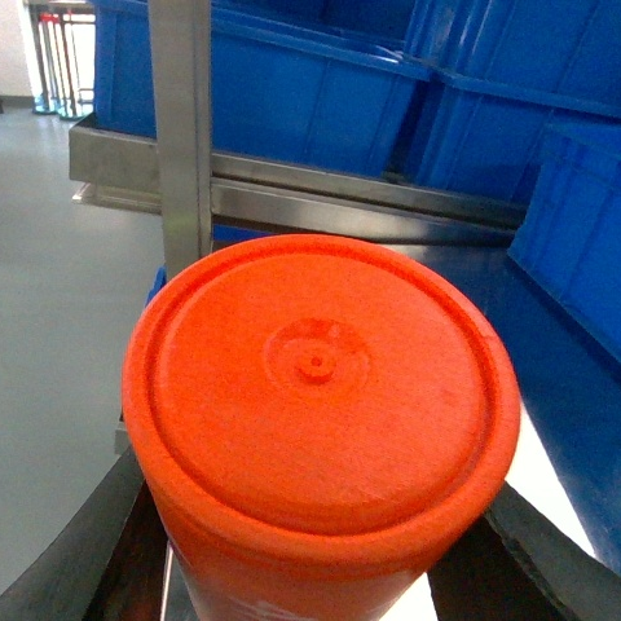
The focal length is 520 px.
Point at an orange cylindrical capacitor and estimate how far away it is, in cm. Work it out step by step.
Pixel: (320, 390)
Endpoints: (127, 427), (519, 427)
Apparent span = 519 − 127 = 392 px
Actual span ≈ 4.7 cm
Depth = focal length × actual span ÷ apparent span = 520 × 4.7 ÷ 392 = 6.2 cm
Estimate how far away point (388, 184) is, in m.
0.72
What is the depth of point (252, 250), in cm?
7.3
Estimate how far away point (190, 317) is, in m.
0.07
